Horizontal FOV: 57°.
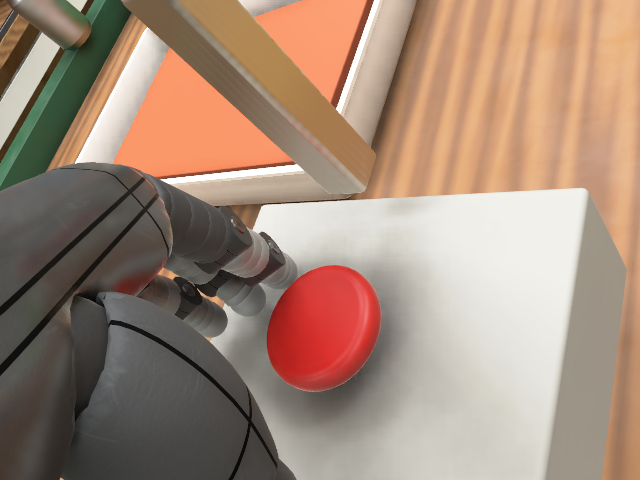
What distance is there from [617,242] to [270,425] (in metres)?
0.26

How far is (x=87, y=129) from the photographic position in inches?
35.03

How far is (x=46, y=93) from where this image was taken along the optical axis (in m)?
0.93

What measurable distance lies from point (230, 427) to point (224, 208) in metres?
0.08

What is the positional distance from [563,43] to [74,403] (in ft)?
1.48

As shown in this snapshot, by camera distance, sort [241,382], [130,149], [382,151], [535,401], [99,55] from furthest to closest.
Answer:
1. [99,55]
2. [130,149]
3. [382,151]
4. [535,401]
5. [241,382]

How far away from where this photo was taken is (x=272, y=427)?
173mm

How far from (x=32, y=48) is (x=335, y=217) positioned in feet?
4.63

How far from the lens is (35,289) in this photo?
68 millimetres

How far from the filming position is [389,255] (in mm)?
178

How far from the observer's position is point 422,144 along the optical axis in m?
0.47

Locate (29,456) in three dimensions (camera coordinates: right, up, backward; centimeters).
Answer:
(-3.0, -2.2, -6.0)

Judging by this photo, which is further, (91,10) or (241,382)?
(91,10)

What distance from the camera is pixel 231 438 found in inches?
3.16

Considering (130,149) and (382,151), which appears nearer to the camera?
(382,151)

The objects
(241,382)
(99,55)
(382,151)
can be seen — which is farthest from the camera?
(99,55)

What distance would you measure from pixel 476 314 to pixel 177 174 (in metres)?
0.50

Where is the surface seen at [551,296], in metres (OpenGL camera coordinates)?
(0.056, -0.014, -0.142)

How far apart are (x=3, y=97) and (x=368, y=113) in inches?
44.47

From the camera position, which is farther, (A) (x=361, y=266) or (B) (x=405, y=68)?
(B) (x=405, y=68)

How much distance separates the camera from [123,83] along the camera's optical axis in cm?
75.7

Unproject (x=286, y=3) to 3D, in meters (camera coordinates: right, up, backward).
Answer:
(-0.038, 0.270, -0.666)

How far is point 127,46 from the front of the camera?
0.96 metres
